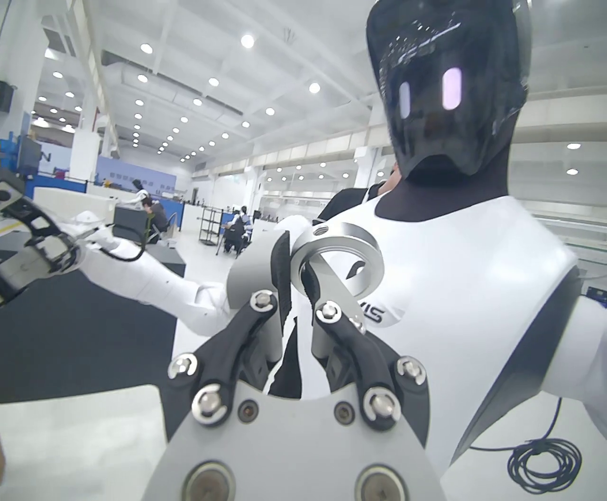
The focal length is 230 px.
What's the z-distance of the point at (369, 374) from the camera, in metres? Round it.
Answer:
0.07m.
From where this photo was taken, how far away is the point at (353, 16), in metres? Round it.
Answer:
3.42m.
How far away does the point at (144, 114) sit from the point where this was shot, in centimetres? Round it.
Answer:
637cm.
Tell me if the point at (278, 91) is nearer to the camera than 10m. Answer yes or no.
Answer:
Yes.
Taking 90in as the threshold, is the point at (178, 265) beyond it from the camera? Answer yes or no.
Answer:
No.
